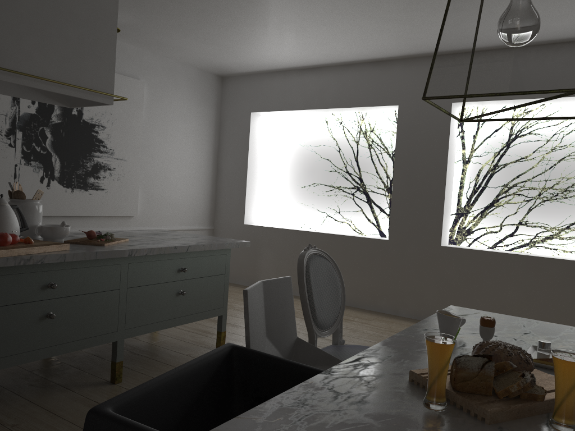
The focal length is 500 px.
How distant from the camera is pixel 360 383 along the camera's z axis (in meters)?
1.26

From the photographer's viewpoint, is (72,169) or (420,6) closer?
(420,6)

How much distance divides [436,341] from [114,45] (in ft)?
7.95

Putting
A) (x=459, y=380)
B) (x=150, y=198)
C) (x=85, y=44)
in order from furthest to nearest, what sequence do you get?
(x=150, y=198)
(x=85, y=44)
(x=459, y=380)

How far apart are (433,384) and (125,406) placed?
67cm

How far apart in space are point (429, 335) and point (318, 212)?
4.43 m

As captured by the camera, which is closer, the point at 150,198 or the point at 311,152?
the point at 150,198

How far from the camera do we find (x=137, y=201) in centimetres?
488

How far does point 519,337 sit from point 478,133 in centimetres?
319

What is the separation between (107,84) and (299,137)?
3.19 m

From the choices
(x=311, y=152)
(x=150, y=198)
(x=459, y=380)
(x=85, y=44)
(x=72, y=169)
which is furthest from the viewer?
(x=311, y=152)

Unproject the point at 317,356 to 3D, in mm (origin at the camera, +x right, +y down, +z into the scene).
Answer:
(111, 522, 1839)

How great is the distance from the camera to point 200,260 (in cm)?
306

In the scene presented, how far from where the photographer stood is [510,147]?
4470mm

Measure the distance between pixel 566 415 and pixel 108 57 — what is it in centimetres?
263

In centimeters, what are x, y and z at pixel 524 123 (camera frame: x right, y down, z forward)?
(209, -82, 440)

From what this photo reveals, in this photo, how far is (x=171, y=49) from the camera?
15.7ft

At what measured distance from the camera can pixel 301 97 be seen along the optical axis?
17.1 feet

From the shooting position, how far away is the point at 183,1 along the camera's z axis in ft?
11.6

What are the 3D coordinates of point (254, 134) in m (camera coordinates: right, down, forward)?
(-0.38, -0.92, 5.66)

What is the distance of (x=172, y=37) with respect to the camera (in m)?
4.42

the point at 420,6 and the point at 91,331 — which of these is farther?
the point at 420,6

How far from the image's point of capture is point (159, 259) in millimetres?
2782
